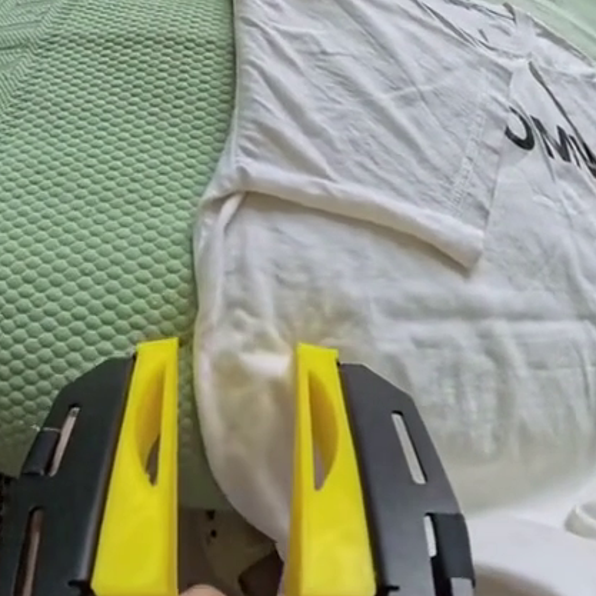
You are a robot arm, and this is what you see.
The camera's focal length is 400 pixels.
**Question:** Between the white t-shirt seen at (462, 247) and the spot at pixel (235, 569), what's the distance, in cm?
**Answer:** 52.3

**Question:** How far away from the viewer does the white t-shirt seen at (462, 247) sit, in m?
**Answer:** 0.242

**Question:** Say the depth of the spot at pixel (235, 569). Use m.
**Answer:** 0.490

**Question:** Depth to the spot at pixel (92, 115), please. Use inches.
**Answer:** 8.7

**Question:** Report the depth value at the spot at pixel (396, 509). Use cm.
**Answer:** 7.4

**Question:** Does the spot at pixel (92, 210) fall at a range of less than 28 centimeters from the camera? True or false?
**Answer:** true

